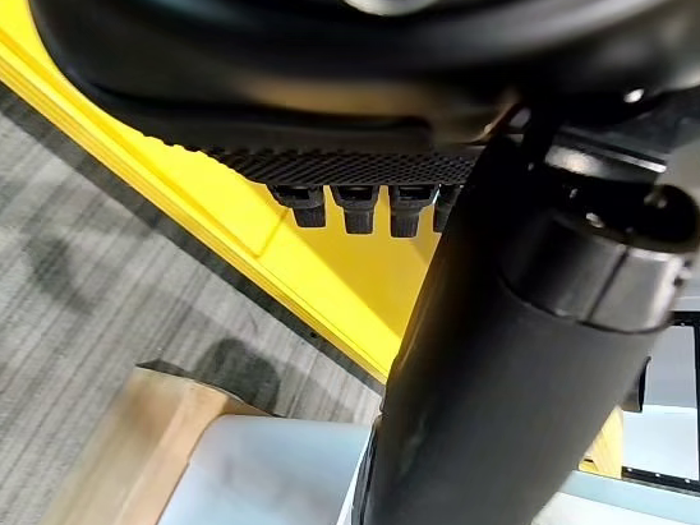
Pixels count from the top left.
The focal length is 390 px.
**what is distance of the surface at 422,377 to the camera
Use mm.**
67 mm

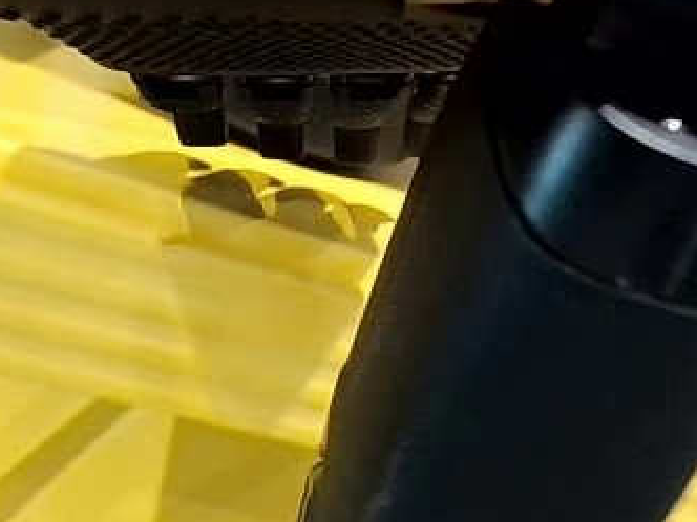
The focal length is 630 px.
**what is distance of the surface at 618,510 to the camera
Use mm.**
81 mm

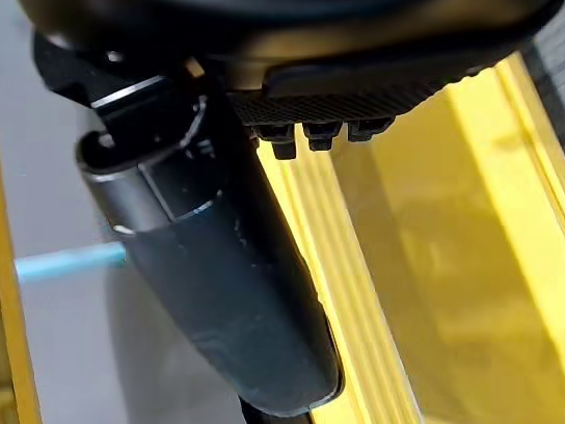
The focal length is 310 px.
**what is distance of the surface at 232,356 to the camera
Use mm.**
75 mm

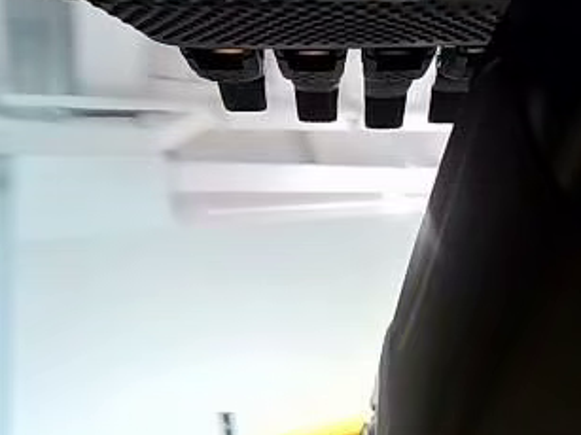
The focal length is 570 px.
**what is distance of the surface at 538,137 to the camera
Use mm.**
60 mm

